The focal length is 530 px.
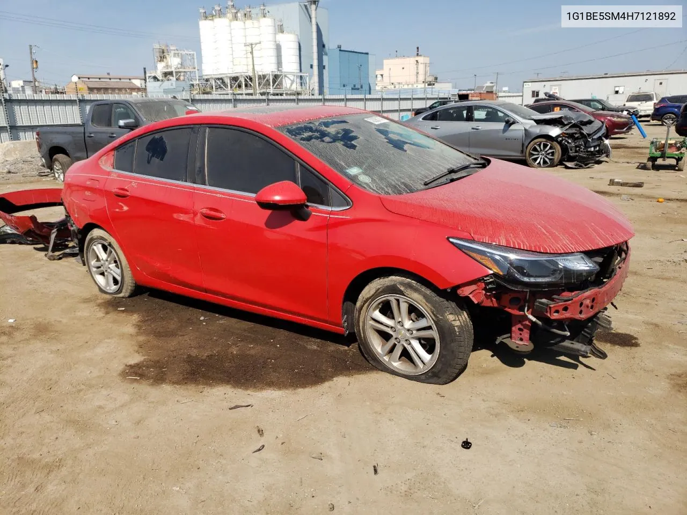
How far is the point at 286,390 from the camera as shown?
3.42 m

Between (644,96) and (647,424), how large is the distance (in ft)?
117

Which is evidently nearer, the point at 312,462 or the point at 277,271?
the point at 312,462

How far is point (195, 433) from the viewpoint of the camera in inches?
119

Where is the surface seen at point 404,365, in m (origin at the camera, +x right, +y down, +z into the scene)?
(0.40, 0.70, 3.44)

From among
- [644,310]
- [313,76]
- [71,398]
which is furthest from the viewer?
[313,76]

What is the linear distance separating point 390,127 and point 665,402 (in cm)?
275

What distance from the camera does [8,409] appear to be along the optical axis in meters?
3.31

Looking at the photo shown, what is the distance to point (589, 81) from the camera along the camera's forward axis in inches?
1727

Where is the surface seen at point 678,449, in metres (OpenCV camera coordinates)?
(1.71, 0.98, 2.71)

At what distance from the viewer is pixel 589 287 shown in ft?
10.2

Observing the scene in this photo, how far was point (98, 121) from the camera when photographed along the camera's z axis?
11.0 meters

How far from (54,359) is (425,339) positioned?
2.76 meters

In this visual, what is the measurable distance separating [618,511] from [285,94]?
5220 cm

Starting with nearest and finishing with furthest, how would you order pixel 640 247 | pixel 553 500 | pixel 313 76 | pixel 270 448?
pixel 553 500 < pixel 270 448 < pixel 640 247 < pixel 313 76

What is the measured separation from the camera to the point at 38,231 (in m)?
6.57

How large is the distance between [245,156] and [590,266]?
237 cm

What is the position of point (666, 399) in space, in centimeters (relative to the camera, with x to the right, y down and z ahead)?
(192, 84, 315)

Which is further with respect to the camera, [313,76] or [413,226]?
[313,76]

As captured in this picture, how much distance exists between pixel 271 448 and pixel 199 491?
1.43 feet

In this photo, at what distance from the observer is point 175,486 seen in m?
2.60

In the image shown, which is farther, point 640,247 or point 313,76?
point 313,76

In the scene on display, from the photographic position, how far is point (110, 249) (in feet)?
16.1
